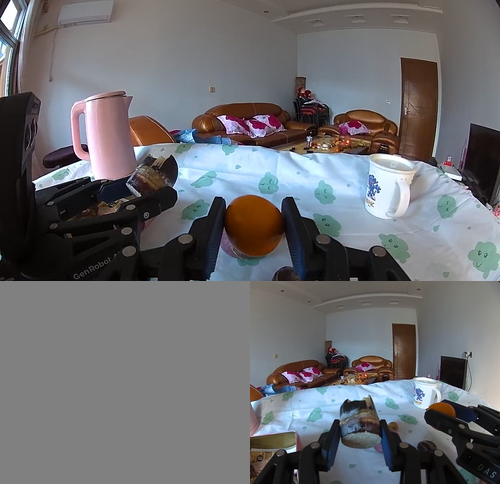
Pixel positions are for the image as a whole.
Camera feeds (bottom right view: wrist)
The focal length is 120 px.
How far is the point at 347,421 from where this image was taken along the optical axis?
0.094m

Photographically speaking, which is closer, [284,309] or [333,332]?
[284,309]

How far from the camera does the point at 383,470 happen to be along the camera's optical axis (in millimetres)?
160

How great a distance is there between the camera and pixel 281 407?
0.299m

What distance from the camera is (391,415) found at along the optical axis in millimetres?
342

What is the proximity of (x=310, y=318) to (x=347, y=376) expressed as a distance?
108.37 inches

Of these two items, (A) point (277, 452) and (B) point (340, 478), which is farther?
(B) point (340, 478)

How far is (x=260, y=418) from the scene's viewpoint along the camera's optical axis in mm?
247

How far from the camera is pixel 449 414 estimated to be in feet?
0.384

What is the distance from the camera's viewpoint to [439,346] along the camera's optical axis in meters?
2.361

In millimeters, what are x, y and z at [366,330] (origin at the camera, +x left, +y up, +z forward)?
(264, 1949, 4137)

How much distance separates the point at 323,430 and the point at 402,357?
4.289 meters

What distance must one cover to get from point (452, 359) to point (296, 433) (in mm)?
1875

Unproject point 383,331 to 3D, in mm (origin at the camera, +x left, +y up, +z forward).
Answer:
(-340, 1881, 4097)

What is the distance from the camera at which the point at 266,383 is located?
176.4 cm

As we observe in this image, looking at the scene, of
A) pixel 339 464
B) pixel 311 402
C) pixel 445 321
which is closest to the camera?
pixel 339 464

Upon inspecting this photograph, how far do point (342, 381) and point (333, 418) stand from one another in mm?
1692
